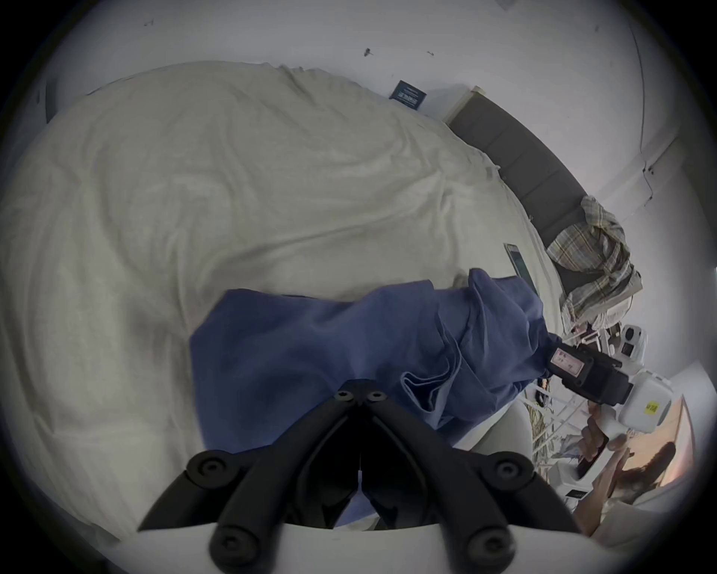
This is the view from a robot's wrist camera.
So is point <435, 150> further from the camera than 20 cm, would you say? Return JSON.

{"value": true}

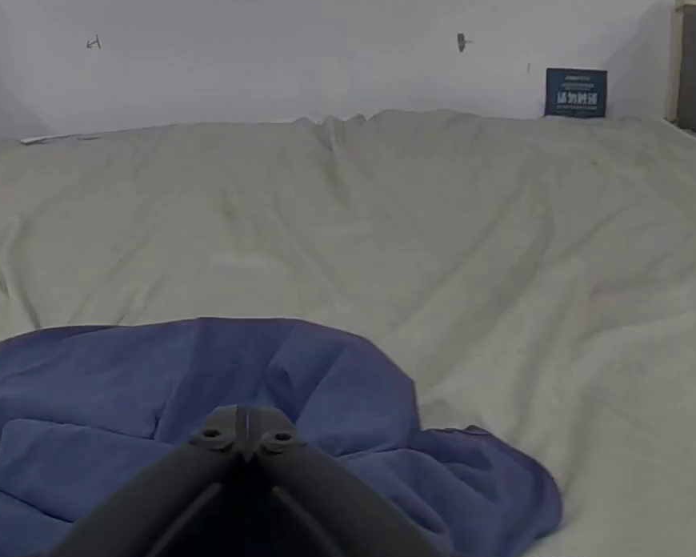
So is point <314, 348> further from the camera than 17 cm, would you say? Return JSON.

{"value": true}

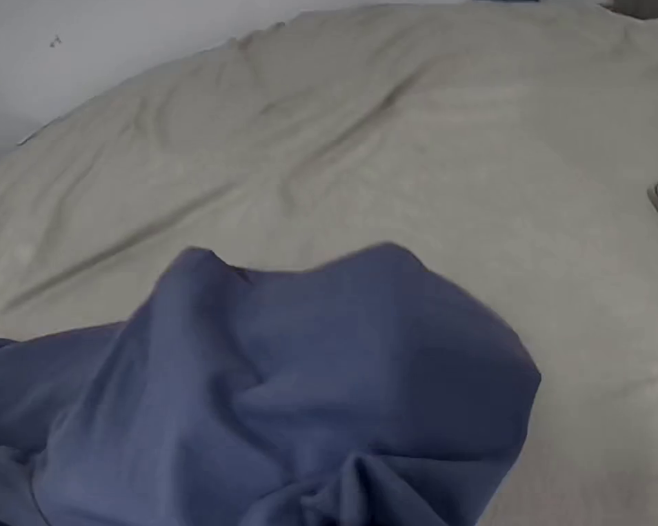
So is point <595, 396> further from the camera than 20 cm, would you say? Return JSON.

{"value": false}

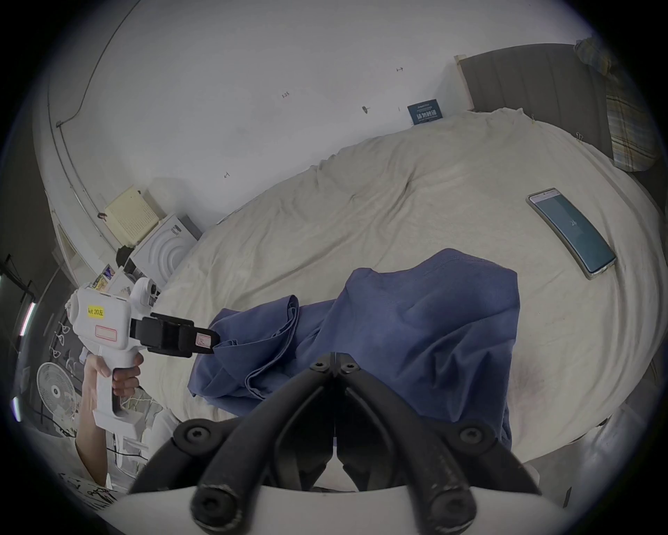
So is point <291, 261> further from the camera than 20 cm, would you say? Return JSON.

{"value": true}

